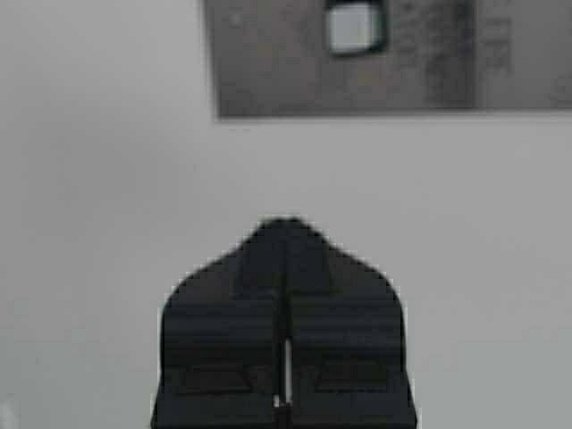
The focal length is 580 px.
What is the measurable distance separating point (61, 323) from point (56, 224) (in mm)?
82

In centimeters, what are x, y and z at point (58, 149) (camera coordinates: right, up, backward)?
(-15.6, 3.2, -35.5)

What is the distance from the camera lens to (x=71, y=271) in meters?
0.387

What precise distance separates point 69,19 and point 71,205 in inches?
4.51

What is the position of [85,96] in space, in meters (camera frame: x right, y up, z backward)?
(-0.131, 0.061, -0.334)

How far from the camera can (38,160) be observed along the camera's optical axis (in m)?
0.369

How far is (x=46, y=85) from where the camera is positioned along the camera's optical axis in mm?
345

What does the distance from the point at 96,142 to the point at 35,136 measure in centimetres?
5.1

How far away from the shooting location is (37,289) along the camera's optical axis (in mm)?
414

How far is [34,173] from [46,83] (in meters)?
0.066

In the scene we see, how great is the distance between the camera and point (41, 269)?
40.3 cm

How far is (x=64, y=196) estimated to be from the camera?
36.7cm

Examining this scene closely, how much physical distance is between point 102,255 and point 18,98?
0.113 meters

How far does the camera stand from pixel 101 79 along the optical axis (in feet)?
1.101

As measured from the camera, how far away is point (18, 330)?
0.444m

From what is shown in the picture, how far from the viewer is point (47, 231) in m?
0.387

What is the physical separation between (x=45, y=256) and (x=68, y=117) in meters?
0.112

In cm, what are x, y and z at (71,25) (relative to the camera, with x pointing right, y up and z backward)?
(-13.9, 10.2, -33.3)
